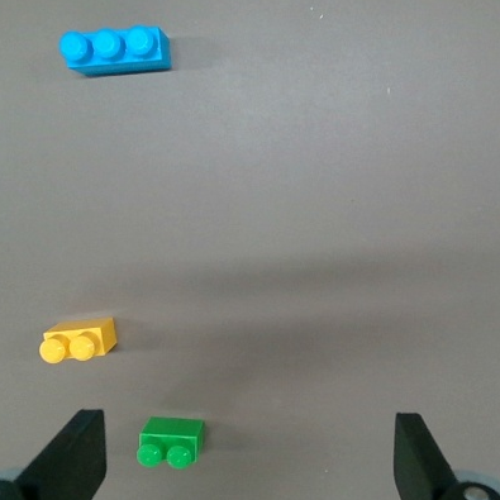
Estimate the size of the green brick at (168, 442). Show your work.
True span ≈ 6.6 cm
Opposite edges: (139, 440), (201, 445)
Span in the image = √((201 − 139)² + (445 − 440)²) = 62 px
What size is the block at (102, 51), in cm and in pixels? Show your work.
True span ≈ 9.8 cm
Opposite edges: (64, 55), (168, 46)
Span in the image = √((168 − 64)² + (55 − 46)²) = 104 px
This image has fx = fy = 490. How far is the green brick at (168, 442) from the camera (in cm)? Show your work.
Distance from the camera = focal length × true span / span in the image = 490 × 6.6 / 62 = 52.2 cm
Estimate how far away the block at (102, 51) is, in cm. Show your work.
Distance from the camera = focal length × true span / span in the image = 490 × 9.8 / 104 = 46.2 cm
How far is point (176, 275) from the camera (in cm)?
54.1
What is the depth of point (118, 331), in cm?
55.1
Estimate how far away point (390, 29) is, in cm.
50.3
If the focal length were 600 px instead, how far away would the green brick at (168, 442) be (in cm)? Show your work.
Distance from the camera = focal length × true span / span in the image = 600 × 6.6 / 62 = 63.9 cm
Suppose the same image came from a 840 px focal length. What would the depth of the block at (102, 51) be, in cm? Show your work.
Distance from the camera = focal length × true span / span in the image = 840 × 9.8 / 104 = 79.2 cm
